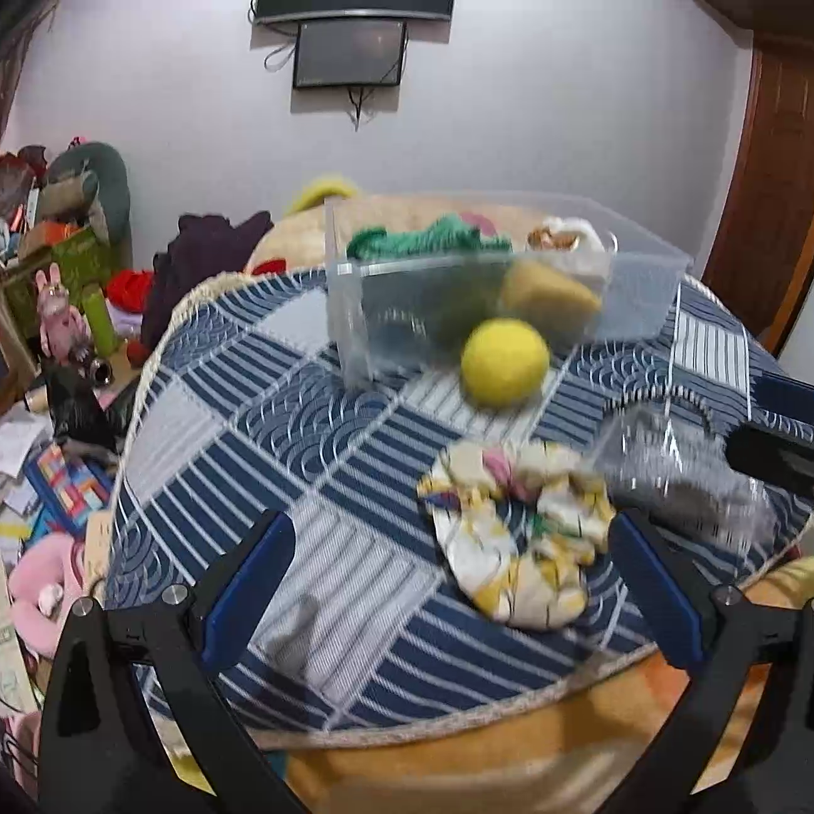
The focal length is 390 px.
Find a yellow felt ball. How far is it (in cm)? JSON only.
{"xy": [506, 357], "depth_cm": 19.8}
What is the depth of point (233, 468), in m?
0.178
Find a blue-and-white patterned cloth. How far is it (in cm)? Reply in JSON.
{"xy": [366, 648], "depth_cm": 12.2}
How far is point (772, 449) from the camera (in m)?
0.092
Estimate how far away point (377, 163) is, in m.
1.285
